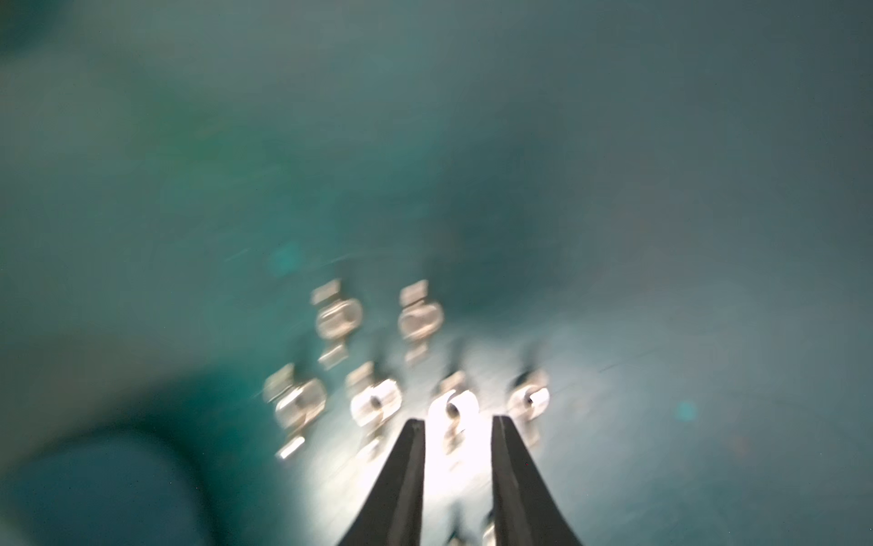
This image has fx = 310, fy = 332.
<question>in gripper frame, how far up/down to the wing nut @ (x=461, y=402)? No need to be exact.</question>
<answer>Down by 38 mm.</answer>
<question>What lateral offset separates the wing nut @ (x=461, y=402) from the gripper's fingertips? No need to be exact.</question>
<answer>Right by 12 mm.</answer>
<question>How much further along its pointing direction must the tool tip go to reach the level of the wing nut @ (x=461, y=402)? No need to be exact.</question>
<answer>About 49 mm.</answer>
